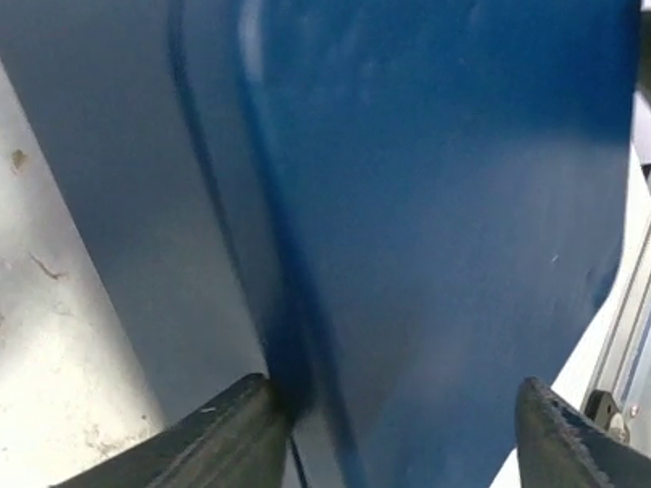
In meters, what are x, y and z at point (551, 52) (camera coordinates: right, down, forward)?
(0.059, -0.050, 0.181)

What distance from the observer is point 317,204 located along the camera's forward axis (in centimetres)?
11.7

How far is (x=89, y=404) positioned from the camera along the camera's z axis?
0.20 metres

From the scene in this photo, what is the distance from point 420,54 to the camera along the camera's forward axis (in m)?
0.13

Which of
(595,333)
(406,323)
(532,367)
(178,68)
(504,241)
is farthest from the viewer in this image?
(595,333)

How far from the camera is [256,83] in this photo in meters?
0.10

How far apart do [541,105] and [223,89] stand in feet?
0.35

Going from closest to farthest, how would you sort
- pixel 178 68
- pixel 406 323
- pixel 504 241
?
pixel 178 68
pixel 406 323
pixel 504 241

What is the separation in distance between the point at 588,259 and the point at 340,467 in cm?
14.3

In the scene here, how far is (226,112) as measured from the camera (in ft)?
0.35

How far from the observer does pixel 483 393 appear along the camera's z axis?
0.604 feet

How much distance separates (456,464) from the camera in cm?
17.9

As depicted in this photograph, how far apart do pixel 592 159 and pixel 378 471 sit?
0.431 feet

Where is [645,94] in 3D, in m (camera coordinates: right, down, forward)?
(0.123, -0.058, 0.261)

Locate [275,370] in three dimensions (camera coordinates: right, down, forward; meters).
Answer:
(-0.009, 0.024, 0.133)

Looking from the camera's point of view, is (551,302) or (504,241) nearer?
(504,241)

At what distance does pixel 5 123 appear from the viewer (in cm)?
18.6

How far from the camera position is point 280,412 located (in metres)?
0.14

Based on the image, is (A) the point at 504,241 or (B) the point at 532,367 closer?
(A) the point at 504,241

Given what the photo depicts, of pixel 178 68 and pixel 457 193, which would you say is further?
pixel 457 193

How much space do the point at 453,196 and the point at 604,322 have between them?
0.35 metres

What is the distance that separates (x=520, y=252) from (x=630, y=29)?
0.10 metres

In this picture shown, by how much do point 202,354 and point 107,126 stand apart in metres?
0.05
